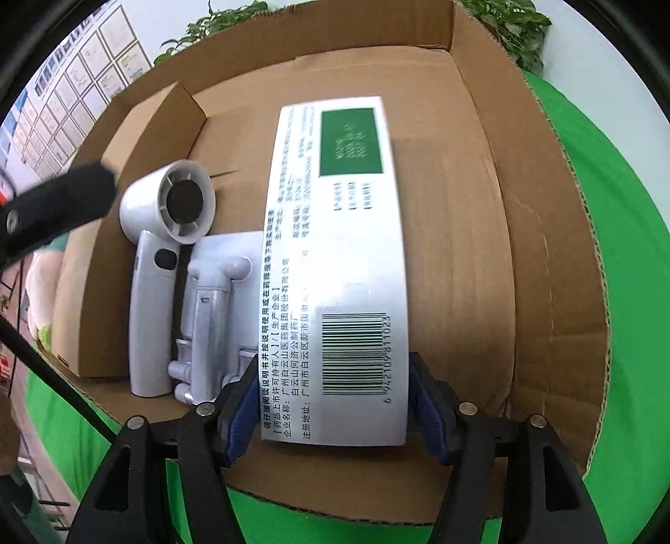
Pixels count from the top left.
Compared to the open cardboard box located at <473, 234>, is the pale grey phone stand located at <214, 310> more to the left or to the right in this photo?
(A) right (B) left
(B) left

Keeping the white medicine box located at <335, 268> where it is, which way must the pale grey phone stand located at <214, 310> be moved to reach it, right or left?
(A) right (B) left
(A) right

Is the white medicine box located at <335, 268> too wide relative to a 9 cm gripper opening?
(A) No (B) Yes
(A) No

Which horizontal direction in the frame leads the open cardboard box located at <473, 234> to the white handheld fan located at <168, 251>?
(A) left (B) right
(A) left

